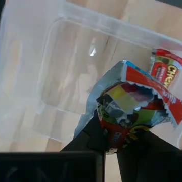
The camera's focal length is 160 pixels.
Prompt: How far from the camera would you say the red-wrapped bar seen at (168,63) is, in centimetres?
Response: 17.7 centimetres.

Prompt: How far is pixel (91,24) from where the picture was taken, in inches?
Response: 7.8 inches.

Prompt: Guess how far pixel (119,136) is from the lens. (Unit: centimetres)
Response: 7.3 centimetres.

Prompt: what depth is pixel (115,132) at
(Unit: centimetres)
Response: 7.2 centimetres.

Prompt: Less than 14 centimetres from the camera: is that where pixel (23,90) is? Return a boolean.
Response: False

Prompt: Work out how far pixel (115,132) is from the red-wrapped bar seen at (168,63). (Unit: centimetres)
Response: 13.7 centimetres.

